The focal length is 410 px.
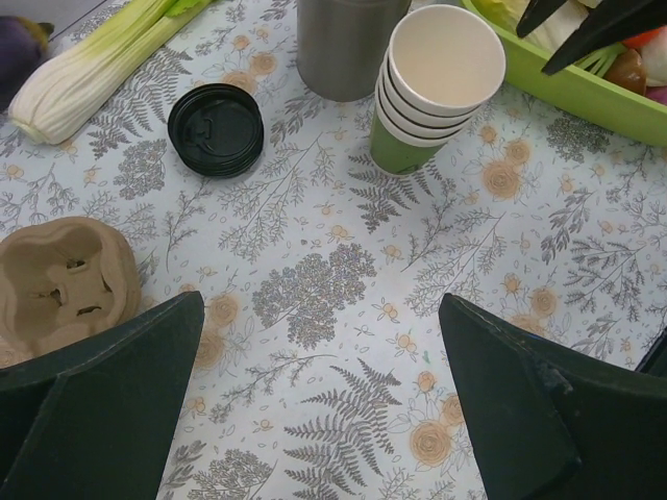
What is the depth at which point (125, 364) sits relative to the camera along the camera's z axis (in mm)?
93

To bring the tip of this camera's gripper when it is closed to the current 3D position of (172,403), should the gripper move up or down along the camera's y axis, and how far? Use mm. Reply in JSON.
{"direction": "down", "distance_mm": 27}

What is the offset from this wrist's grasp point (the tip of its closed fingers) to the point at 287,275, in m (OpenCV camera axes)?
(-0.037, 0.004, 0.268)

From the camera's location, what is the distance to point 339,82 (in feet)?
1.43

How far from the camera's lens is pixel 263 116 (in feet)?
1.49

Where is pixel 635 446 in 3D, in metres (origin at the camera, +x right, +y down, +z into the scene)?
(0.044, 0.028, 0.058)

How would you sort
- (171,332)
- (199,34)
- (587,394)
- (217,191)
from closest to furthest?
1. (587,394)
2. (171,332)
3. (217,191)
4. (199,34)

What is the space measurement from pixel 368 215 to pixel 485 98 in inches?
6.90

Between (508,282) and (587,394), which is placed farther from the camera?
(508,282)

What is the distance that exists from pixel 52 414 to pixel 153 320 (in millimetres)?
44

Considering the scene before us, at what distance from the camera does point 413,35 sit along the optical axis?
31.6 cm

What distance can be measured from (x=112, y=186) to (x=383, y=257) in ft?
0.96

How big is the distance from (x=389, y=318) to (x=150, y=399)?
0.33m

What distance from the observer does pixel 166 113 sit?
0.45 meters

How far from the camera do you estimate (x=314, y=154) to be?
448mm

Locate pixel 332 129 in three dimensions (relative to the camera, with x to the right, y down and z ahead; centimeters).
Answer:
(0.9, -13.9, 45.6)

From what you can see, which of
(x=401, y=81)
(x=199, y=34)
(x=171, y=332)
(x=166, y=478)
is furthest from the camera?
(x=199, y=34)

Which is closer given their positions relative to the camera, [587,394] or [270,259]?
[587,394]

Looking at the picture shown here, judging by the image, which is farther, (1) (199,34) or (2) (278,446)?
(1) (199,34)

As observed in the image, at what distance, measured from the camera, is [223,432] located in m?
0.38

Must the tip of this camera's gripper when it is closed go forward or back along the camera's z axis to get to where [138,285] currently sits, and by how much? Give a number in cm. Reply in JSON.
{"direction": "forward", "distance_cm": 20.5}

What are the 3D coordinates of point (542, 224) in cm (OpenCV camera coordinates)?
(24.1, -3.2, 45.0)

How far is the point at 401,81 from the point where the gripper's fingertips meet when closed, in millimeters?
208

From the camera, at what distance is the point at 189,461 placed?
1.225 feet

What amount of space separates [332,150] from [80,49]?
0.919 feet

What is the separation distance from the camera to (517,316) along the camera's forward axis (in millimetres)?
425

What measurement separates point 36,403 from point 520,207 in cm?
47.5
